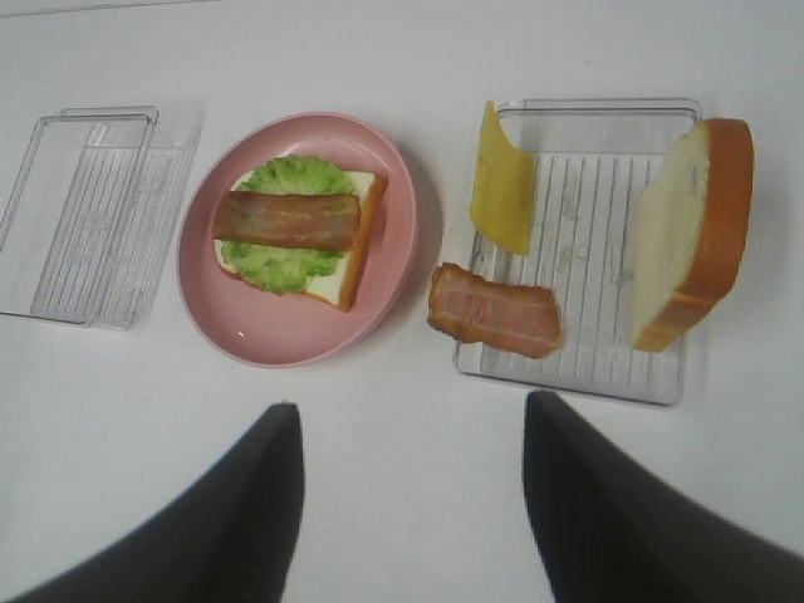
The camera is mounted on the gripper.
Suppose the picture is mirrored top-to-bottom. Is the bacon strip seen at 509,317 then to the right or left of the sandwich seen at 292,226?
Right.
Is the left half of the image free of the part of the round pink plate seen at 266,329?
No.
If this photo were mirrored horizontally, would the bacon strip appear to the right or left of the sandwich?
Left.
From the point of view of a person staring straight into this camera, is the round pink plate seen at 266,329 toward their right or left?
Right.
